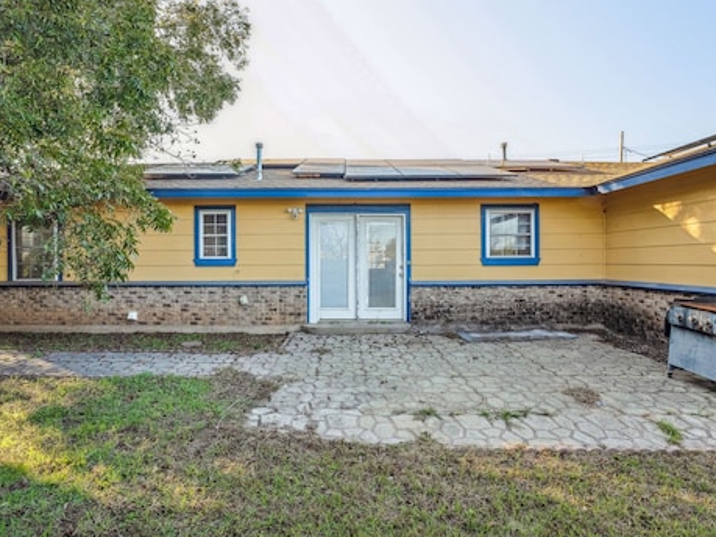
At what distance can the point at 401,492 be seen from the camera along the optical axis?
2.45 metres

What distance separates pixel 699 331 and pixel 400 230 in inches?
182

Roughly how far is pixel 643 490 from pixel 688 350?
9.34ft

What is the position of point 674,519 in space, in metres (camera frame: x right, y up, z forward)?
(1.76, -1.39, 2.25)

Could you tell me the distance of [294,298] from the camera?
746 cm

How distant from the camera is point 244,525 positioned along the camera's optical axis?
6.89 feet

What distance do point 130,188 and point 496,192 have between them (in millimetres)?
5910

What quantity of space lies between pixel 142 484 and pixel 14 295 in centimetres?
709

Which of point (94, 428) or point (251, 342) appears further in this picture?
point (251, 342)

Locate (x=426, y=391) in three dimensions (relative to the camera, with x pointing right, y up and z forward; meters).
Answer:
(0.74, -1.34, 4.31)

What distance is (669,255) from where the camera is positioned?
632cm

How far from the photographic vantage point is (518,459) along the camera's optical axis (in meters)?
2.88

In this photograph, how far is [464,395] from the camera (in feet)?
13.7

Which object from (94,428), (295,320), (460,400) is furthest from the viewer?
(295,320)

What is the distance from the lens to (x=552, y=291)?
7.74 metres

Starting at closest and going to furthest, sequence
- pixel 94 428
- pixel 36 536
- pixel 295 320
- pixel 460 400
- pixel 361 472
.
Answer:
pixel 36 536
pixel 361 472
pixel 94 428
pixel 460 400
pixel 295 320

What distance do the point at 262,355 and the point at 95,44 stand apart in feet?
13.6

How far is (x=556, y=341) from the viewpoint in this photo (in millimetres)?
6693

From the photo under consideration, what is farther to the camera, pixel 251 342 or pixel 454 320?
pixel 454 320

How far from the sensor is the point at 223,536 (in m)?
2.02

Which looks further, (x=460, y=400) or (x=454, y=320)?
(x=454, y=320)

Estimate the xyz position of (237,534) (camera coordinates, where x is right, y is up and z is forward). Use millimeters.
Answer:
(-632, -1394, 2037)

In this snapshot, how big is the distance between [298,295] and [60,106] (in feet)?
15.6
